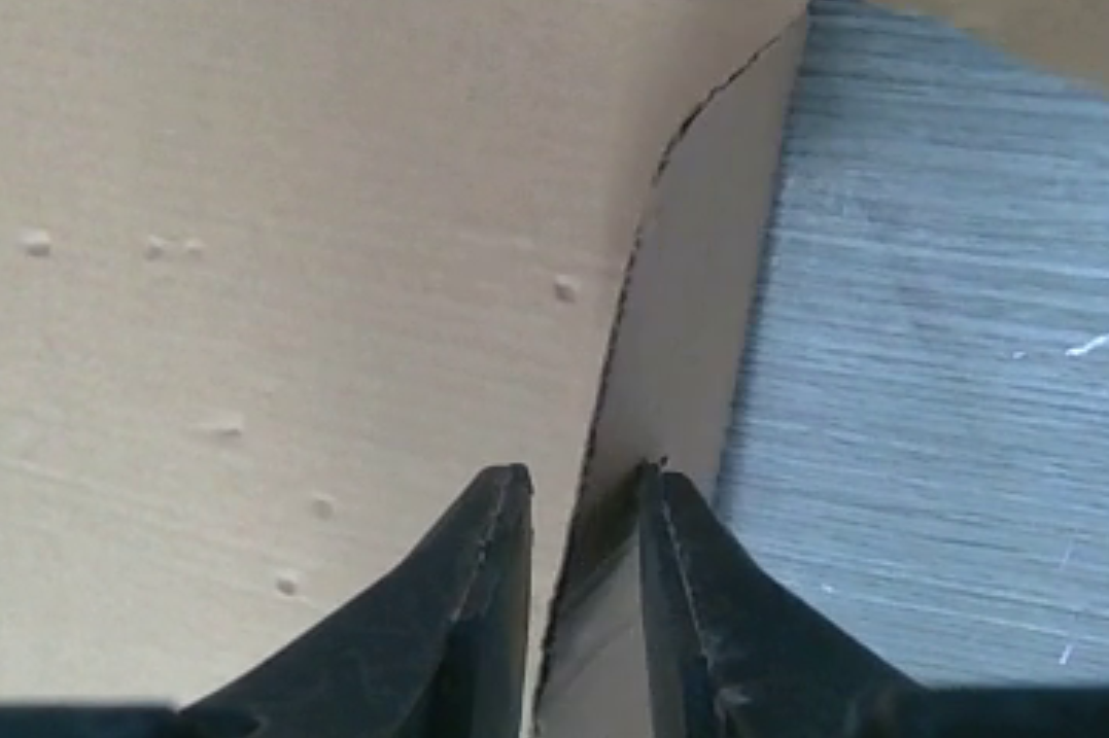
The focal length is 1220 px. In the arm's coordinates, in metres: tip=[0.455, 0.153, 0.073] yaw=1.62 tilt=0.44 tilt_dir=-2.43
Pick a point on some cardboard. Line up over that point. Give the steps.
Cardboard: pixel (214, 32)
Where the gripper would land: (677, 276)
Gap right in the image ≈ -0.077 m
Gap up in the image ≈ 0.035 m
Image right, in the arm's axes = (cos(yaw), sin(yaw)) = (cos(1.62), sin(1.62)) = (-0.049, 0.999)
Image up, in the arm's axes = (-sin(yaw), cos(yaw)) = (-0.999, -0.049)
Move = gap right × image right + gap up × image up = -0.077 × (-0.049, 0.999) + 0.035 × (-0.999, -0.049) = (-0.031, -0.079) m
Goal = tip + move = (0.455, 0.153) + (-0.031, -0.079) = (0.424, 0.074) m
Distance to move = √((-0.031)² + (-0.079)²) = 0.085 m
Lined up to begin with (within 0.02 m)? 0.085 ≥ 0.02, so no
